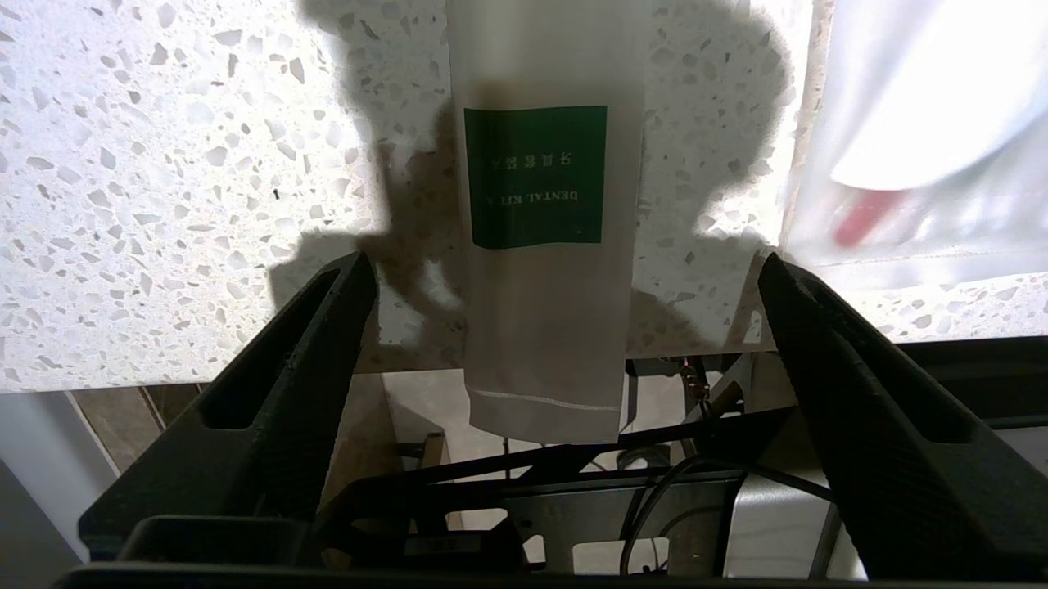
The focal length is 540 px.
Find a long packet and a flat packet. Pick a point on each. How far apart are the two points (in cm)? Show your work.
Long packet: pixel (539, 246), depth ~ 11.5 cm
Flat packet: pixel (926, 139), depth ~ 10.9 cm
Offset in the image plane ~ 8.2 cm
Depth offset = 11.5 - 10.9 = 0.6 cm
Straight-line distance = sqrt(offset in the image plane**2 + depth offset**2) = sqrt(8.2**2 + 0.6**2) = 8.2 cm
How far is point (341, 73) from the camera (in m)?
0.11
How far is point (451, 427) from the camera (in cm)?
136.2
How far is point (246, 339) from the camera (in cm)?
13.9
